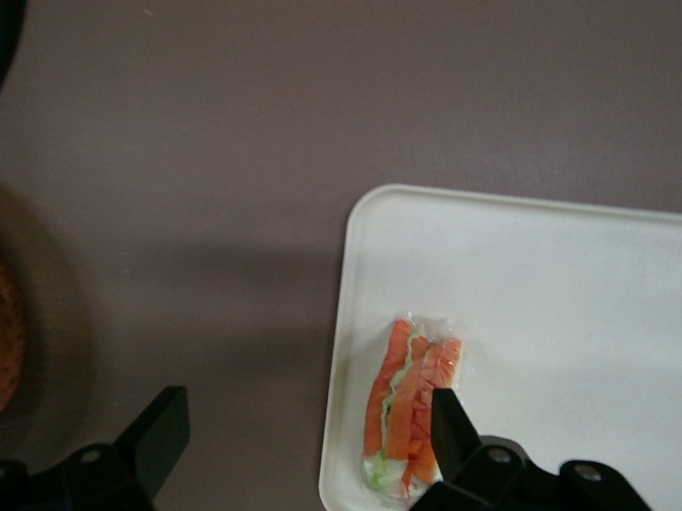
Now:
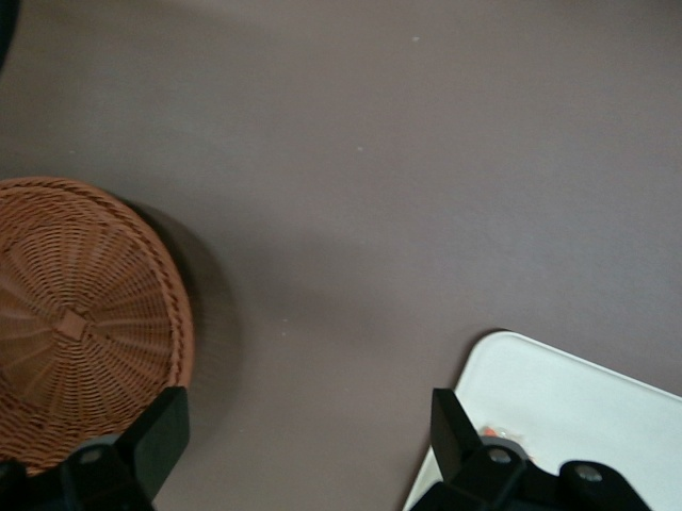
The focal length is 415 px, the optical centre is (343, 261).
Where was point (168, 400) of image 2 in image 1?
on the gripper
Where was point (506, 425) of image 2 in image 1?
[420, 310]
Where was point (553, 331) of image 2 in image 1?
[447, 173]
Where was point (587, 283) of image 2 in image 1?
[472, 97]
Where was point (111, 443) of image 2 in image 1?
on the gripper
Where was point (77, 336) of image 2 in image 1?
out of view
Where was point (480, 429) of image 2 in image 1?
[390, 325]
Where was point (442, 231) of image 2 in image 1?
[274, 84]
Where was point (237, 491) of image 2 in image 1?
hidden
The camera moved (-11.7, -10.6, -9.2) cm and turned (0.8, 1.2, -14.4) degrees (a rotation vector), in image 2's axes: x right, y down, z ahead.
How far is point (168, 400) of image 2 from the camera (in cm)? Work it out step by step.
Match in image 1: it moves with the camera, so can't triangulate
Estimated depth: about 13.2 cm
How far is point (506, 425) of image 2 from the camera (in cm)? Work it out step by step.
Match in image 1: (420, 310)
Lens distortion: small
With the camera's turn undone = (420, 310) rotated by (-0.8, -1.2, 14.4) degrees = (396, 332)
Shift in x = 396 - 506 = -110 px
Pixels from centre = 396 - 343 = 53 px
Depth = (focal length * move right - pixels from centre * move ahead) / shift = (415 * (-11.7) - 53 * (-9.2)) / (-110) = (-4855.5 - (-487.6)) / (-110) = -4367.9 / (-110) = 39.7 cm
